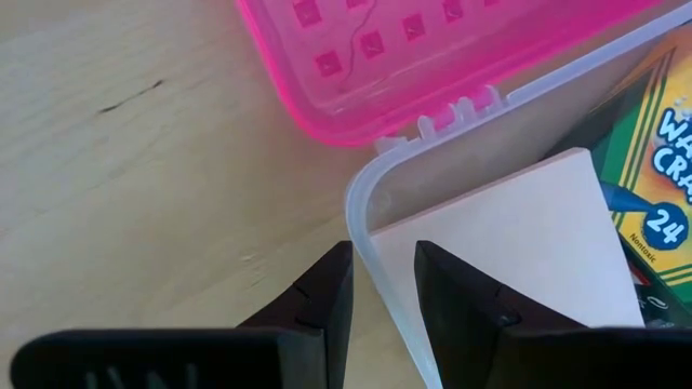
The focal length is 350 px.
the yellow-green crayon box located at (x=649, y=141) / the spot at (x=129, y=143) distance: 7 in.
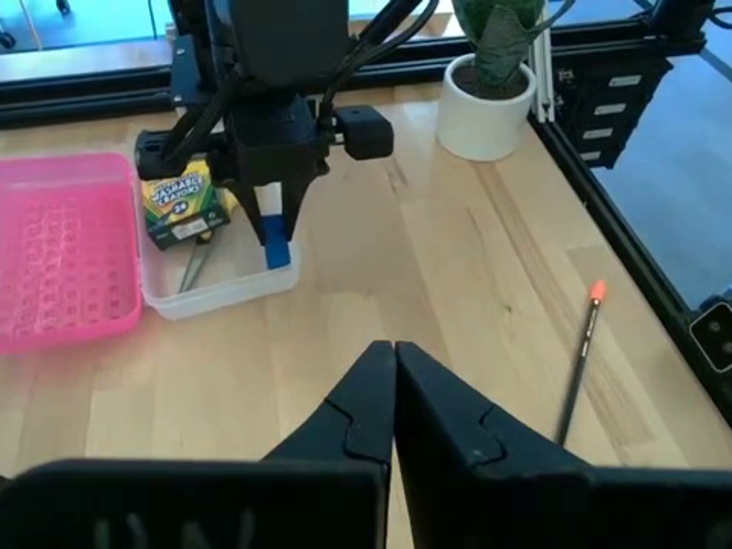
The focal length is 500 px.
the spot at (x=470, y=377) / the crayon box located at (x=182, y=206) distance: 12 in.
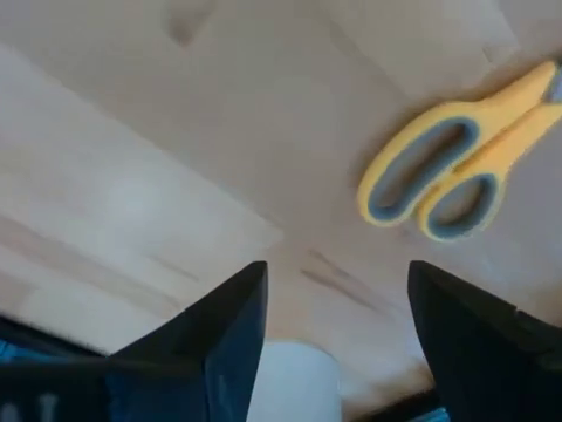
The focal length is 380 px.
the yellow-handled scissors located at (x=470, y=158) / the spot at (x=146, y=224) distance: 7 in.
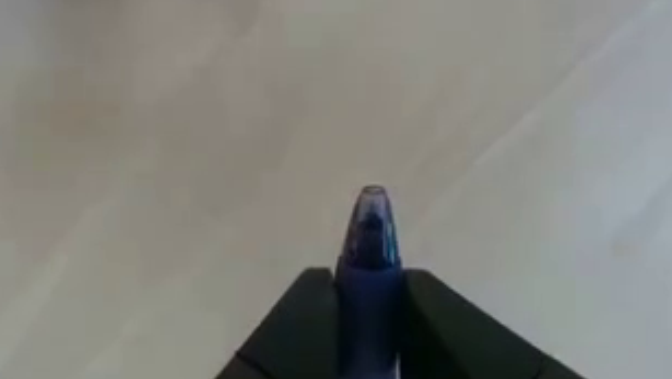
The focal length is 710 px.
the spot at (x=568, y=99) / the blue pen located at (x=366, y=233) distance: 3 in.
